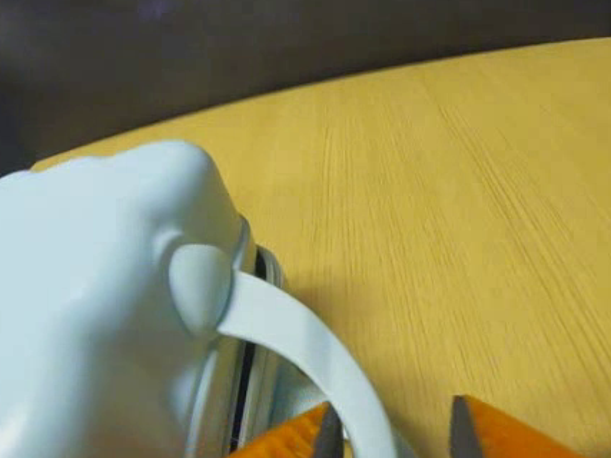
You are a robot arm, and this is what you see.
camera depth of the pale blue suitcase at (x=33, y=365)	11.3 centimeters
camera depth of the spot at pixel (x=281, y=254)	34.4 centimeters
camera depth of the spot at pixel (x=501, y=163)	35.5 centimeters
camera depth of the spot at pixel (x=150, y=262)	14.8 centimeters
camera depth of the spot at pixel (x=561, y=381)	19.3 centimeters
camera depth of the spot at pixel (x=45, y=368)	11.3 centimeters
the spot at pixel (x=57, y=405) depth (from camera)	10.8 centimeters
